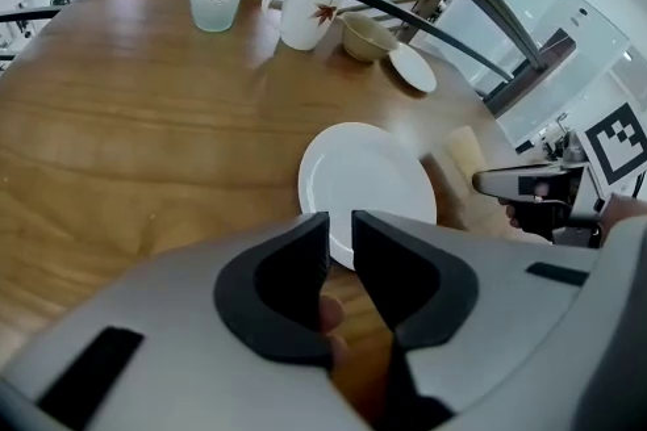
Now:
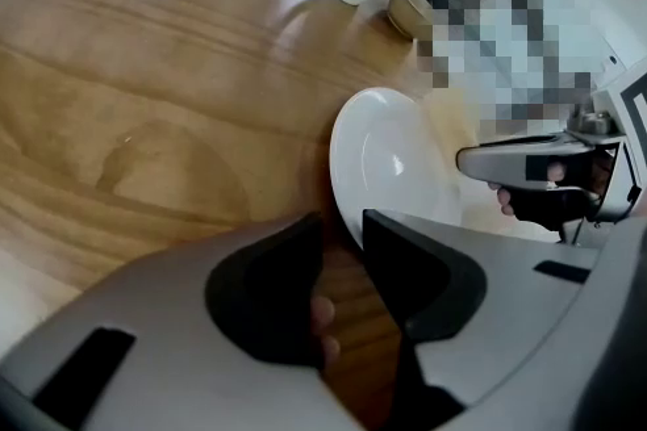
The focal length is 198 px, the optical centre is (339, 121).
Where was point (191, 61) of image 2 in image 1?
[183, 147]
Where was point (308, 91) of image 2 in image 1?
[278, 146]
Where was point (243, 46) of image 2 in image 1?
[220, 123]
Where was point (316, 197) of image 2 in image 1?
hidden
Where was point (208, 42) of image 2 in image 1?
[193, 128]
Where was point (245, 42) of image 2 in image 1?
[221, 119]
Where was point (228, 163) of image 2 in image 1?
[227, 218]
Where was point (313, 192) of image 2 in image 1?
hidden
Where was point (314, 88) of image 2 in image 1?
[284, 142]
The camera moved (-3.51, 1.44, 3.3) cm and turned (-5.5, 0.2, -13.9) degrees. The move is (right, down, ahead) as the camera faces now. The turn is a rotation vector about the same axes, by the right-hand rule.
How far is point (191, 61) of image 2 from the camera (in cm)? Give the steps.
In image 1: (183, 147)
Lens distortion: too large to triangulate
Depth ≈ 10.5 cm
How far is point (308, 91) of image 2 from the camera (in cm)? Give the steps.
In image 1: (278, 146)
Lens distortion: small
With the camera's turn undone = (278, 146) rotated by (5.5, -0.2, 13.9) degrees = (276, 112)
Parallax in x = 276 - 308 = -32 px
Pixels from centre = 276 - 339 = -63 px
Depth = (focal length * move right - pixels from centre * move ahead) / parallax = (198 * (-3.51) - (-63) * 3.3) / (-32) = (-694.98 - (-207.9)) / (-32) = -487.08 / (-32) = 15.2 cm
